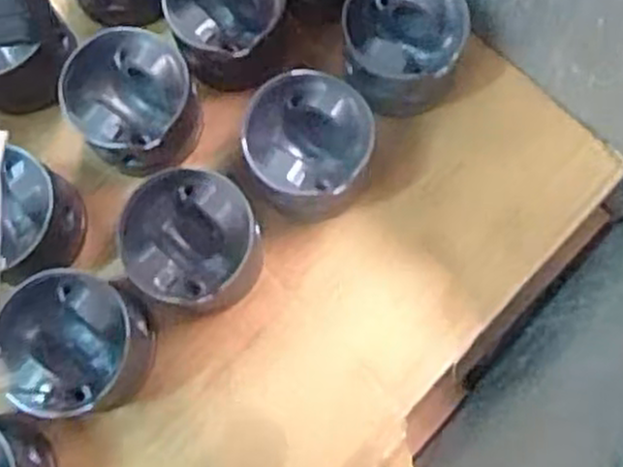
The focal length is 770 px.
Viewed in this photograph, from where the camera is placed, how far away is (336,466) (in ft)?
1.74

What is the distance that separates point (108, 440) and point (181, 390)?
59mm

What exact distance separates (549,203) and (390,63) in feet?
0.51

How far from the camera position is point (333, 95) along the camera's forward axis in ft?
1.71

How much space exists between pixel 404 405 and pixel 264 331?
10.7cm

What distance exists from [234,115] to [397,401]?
0.24 metres

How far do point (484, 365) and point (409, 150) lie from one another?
0.583ft

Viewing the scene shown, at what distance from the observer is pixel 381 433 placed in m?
0.53

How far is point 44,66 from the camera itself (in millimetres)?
587

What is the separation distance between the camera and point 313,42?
584mm

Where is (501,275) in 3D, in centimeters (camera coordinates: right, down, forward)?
(13.5, 2.8, 55.6)

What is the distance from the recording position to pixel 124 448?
543 mm

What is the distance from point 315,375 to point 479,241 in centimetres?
15.1

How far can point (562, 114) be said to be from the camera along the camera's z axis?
1.904 ft

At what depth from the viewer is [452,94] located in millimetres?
596

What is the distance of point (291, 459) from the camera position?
0.53 metres

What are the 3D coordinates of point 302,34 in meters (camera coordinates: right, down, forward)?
(-0.007, -0.156, 0.588)

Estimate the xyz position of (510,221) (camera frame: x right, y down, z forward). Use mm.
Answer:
(145, -11, 566)
